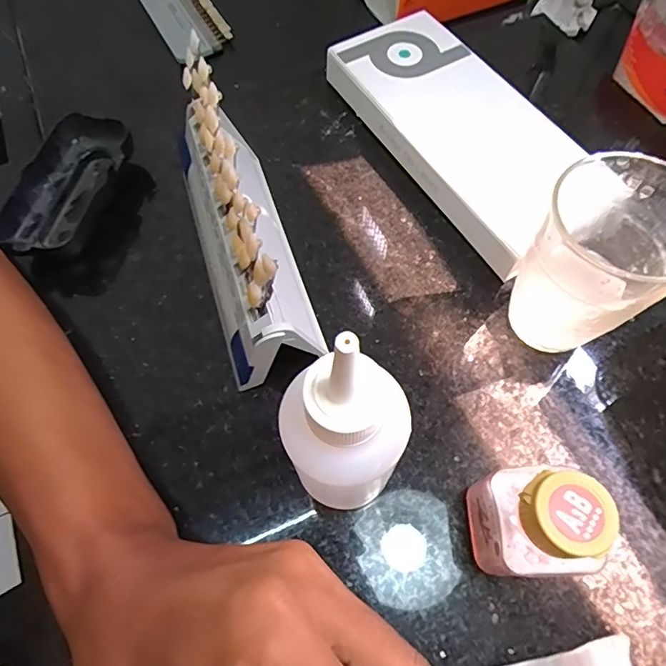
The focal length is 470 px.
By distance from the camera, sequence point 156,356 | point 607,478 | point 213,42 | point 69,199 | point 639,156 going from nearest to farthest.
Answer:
point 639,156, point 607,478, point 156,356, point 69,199, point 213,42

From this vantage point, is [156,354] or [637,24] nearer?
[156,354]

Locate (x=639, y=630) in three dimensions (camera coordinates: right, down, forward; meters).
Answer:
(0.136, 0.132, 0.211)

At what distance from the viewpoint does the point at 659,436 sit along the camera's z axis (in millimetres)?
248

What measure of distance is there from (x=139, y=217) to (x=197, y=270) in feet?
0.27

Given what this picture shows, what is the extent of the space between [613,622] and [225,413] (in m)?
0.21

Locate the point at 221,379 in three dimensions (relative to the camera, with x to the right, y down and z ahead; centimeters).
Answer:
(-6.2, 2.6, 26.3)

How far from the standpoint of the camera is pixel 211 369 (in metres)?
0.27

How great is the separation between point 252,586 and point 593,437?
0.634 ft

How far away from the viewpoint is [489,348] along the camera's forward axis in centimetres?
27.1

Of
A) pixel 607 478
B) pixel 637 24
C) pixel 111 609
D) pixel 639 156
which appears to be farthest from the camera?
pixel 637 24

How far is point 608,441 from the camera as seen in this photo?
24.8 cm

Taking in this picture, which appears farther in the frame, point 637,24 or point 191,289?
point 637,24

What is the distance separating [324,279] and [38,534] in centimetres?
19.0

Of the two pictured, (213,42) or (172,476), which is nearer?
(172,476)

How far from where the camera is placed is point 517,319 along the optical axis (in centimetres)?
26.7

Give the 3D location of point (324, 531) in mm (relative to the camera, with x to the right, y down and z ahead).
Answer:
(-4, 96, 229)

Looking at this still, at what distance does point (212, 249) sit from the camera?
0.27 metres

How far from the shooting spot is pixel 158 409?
257 mm

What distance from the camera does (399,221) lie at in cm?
31.1

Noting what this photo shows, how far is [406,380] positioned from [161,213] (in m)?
0.20

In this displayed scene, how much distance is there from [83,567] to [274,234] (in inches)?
7.52

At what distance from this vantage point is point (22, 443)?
197mm
